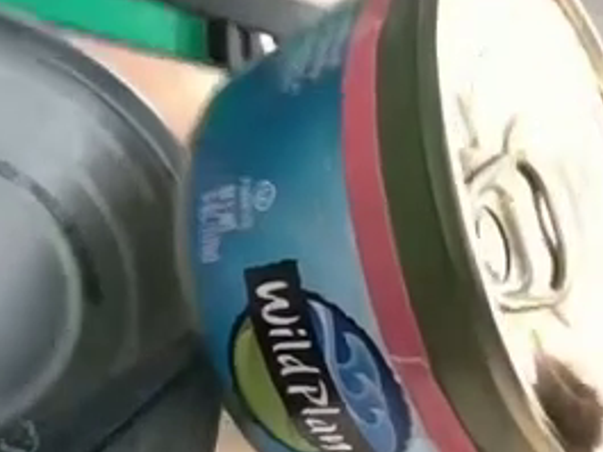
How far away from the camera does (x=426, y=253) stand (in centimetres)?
7.8

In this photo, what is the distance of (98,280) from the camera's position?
0.389 ft

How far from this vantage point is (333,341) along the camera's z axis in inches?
3.43

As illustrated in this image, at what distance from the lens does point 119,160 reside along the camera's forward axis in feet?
0.409

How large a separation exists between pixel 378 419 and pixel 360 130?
0.034 m

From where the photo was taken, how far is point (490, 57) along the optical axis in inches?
4.33

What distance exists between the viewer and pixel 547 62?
0.122m

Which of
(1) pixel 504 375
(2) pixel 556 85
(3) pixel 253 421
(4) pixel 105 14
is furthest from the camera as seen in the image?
(4) pixel 105 14

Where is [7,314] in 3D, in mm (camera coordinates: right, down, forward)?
(-41, 13, 110)

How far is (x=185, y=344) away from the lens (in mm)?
101

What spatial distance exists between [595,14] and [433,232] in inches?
105.48

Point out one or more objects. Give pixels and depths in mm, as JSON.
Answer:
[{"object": "gold lid", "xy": [549, 203], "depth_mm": 116}]

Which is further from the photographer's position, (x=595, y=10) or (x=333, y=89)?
(x=595, y=10)

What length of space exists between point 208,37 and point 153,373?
294mm

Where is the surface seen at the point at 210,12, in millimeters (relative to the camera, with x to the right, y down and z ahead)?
(-16, -40, 143)

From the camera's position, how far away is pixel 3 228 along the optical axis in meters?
0.112

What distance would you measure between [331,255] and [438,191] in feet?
0.052

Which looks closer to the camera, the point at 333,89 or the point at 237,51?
the point at 333,89
